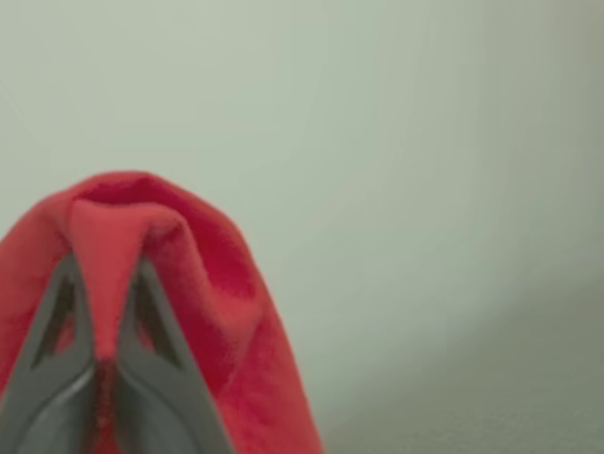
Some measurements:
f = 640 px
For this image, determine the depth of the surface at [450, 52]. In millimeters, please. The depth is 1009 millimeters.
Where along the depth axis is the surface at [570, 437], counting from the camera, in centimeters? Close to 71.2 centimeters.
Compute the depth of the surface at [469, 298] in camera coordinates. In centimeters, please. Close to 111.1 centimeters.
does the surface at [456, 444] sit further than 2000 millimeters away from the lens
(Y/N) N
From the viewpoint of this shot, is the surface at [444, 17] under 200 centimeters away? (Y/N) Y
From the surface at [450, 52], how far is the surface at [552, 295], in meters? Roughly 0.487 meters in a straight line.
